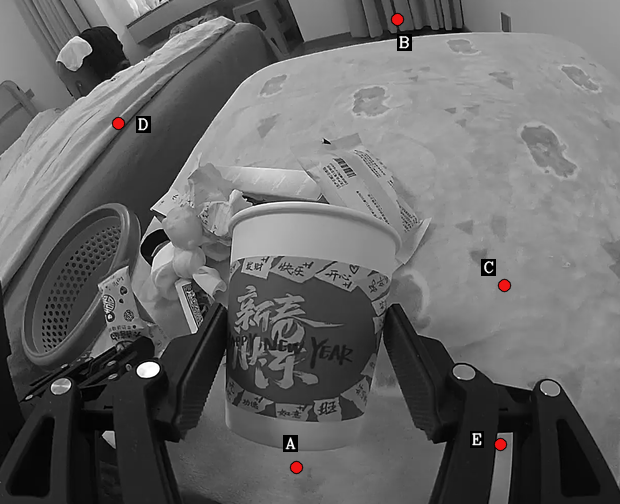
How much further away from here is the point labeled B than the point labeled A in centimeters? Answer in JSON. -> {"value_cm": 127.2}
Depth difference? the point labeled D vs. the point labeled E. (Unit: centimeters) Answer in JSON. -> {"value_cm": 44.5}
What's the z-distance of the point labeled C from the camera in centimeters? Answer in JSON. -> {"value_cm": 18.9}
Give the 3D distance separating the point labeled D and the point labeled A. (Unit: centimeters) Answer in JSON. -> {"value_cm": 73.0}
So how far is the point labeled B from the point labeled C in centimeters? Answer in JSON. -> {"value_cm": 190.8}
